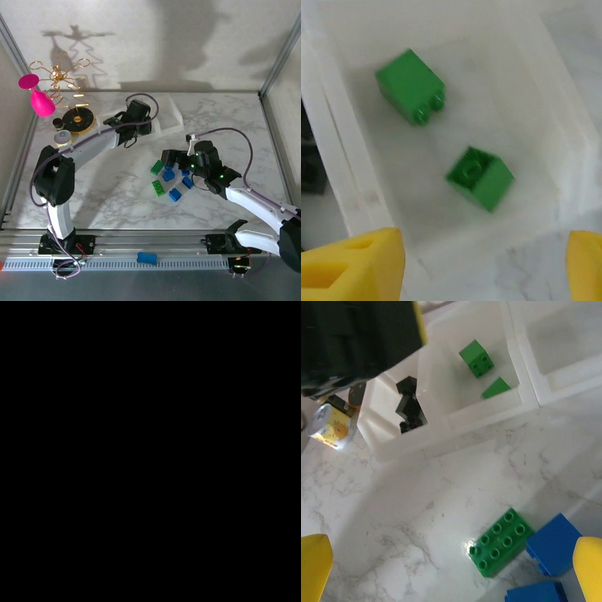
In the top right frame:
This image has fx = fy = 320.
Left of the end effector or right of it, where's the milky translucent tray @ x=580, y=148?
I'm going with right.

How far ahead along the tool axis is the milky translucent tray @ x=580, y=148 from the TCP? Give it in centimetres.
9 cm ahead.

